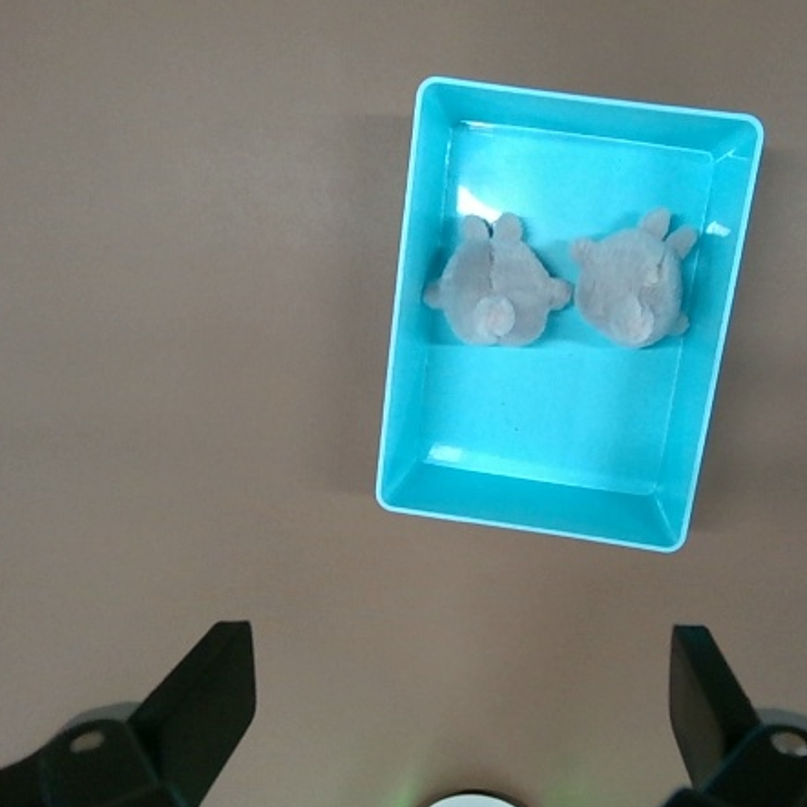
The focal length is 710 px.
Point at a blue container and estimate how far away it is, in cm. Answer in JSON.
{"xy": [570, 435], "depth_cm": 63.4}
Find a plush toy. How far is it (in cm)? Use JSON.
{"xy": [493, 291], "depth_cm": 54.2}
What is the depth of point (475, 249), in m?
0.56
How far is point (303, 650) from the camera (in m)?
0.69
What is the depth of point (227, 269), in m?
0.62
